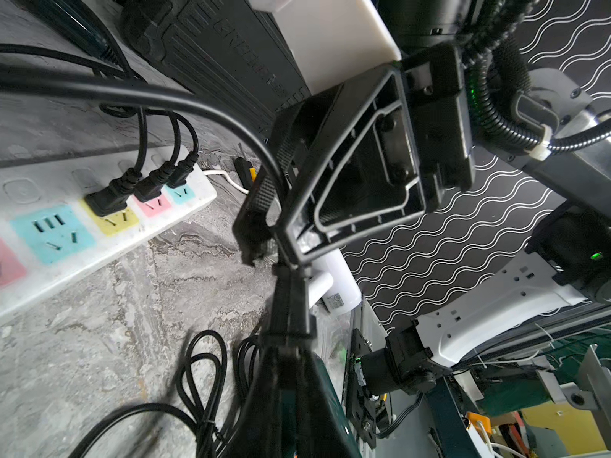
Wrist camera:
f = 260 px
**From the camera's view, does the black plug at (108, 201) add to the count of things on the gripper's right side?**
no

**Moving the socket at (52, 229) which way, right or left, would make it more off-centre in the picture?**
left

